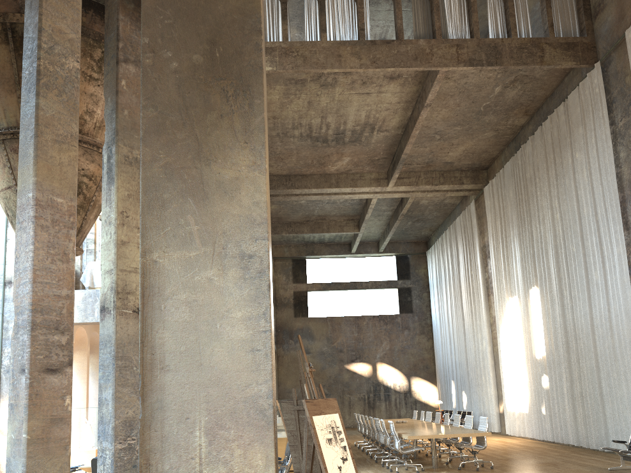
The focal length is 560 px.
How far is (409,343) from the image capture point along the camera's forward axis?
2810 centimetres

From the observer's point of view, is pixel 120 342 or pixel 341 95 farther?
pixel 341 95

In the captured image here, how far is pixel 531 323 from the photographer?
1628 cm

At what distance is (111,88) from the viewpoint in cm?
646

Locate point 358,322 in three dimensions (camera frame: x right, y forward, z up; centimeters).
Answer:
(219, 2833, -438)

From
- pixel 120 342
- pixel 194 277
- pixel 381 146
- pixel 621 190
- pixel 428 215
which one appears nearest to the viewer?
pixel 194 277

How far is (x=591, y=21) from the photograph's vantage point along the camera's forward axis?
1374 centimetres

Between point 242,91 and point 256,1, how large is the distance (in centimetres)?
90

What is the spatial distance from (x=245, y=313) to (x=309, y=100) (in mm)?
11642

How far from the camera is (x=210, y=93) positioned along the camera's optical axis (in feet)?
17.1

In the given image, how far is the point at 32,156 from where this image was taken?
4.17 meters

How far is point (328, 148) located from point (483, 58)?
6.13 m

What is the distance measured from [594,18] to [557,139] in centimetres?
281

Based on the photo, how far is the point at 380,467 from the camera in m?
11.6

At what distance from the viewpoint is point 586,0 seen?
1388cm

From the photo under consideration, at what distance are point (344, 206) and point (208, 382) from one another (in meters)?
19.4

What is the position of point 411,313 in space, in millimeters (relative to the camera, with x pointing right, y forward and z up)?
(4955, 28572, -3948)

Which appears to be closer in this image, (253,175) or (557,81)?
(253,175)

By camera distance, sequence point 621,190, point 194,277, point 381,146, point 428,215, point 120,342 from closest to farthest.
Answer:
point 194,277 < point 120,342 < point 621,190 < point 381,146 < point 428,215

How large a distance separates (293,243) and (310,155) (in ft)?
34.1

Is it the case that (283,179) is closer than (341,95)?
No

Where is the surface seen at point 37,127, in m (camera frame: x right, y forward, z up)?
(-2.02, 4.23, 0.78)

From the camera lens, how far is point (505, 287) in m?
18.2
